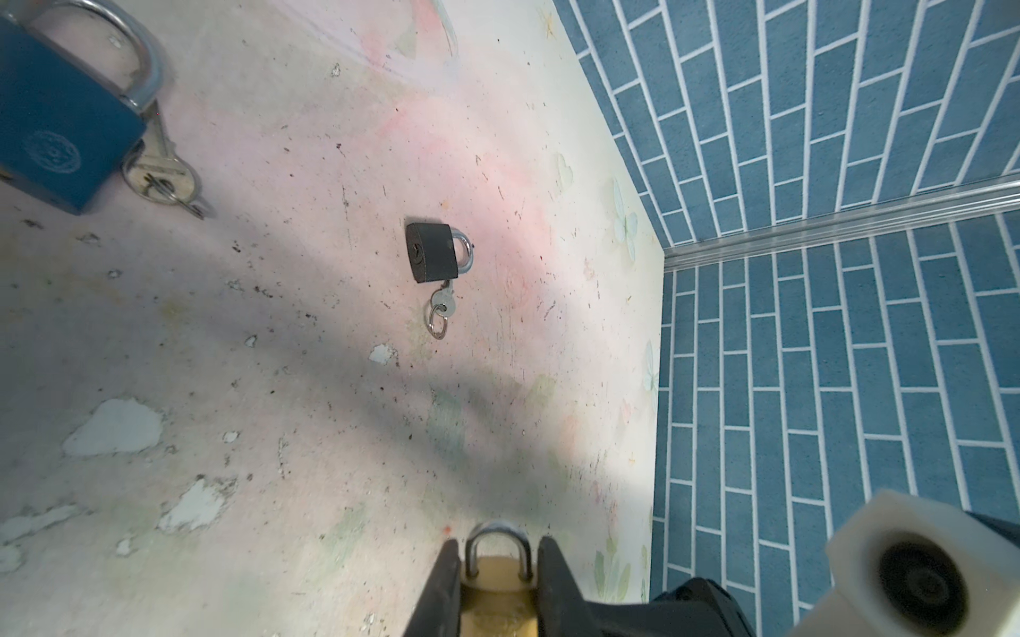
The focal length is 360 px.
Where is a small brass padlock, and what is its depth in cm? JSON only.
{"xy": [497, 580], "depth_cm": 7.7}
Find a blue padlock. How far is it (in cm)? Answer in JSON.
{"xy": [72, 129], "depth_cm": 10.3}
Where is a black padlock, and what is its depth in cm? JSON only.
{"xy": [430, 237], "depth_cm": 21.0}
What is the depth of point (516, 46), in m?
0.315
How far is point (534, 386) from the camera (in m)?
0.313
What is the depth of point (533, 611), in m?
0.069
